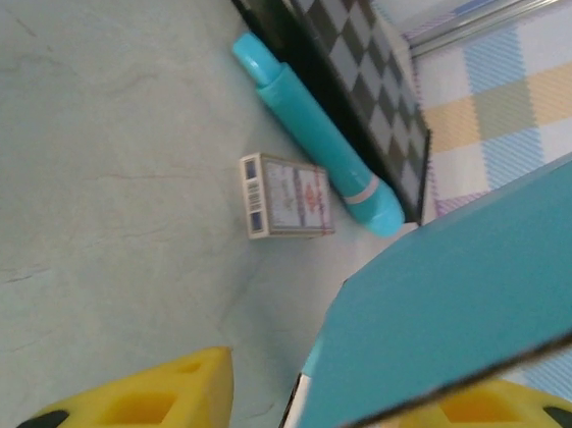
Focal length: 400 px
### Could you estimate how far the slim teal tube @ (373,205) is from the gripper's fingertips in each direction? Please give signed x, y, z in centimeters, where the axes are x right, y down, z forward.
(6.8, -4.7, 29.0)

